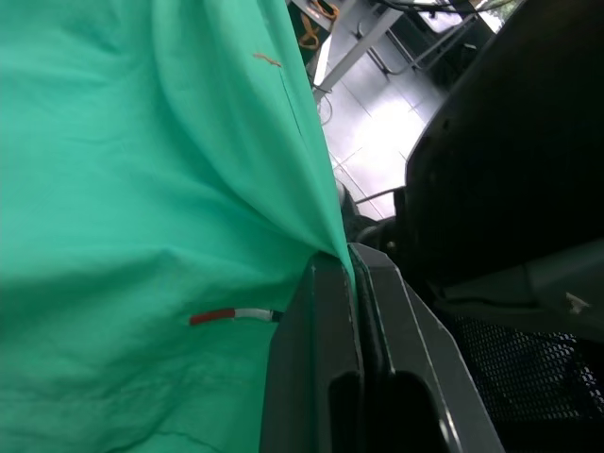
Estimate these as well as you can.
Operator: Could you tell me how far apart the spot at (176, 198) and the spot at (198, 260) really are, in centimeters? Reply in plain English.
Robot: Best guess: 2.4 centimeters.
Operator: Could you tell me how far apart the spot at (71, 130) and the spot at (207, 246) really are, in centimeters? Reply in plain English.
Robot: Best guess: 6.8 centimeters.
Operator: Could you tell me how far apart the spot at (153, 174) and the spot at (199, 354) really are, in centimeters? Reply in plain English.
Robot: Best guess: 5.7 centimeters.
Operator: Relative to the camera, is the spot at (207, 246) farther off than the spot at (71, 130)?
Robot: nope
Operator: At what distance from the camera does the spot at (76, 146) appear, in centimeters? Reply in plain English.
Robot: Somewhere near 12.2 centimeters.
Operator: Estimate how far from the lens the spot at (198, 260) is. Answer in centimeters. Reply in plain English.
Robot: Around 9.9 centimeters.
